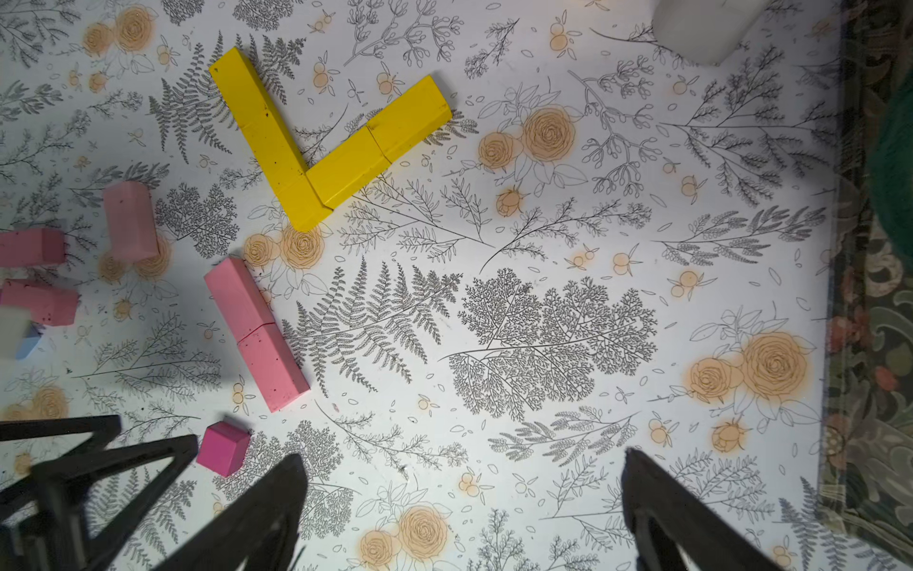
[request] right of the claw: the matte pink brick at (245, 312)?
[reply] No.
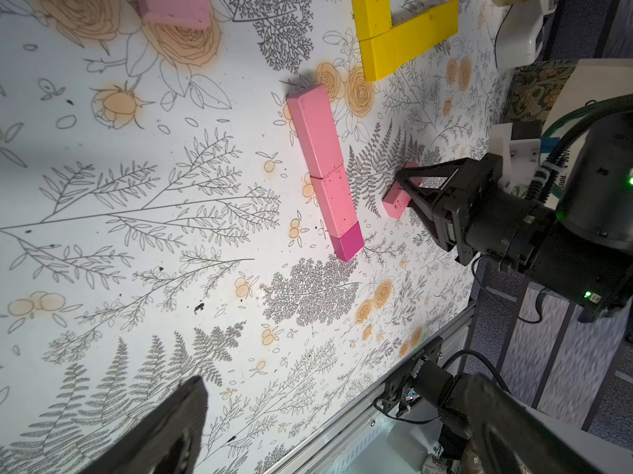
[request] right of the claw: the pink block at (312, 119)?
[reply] No.
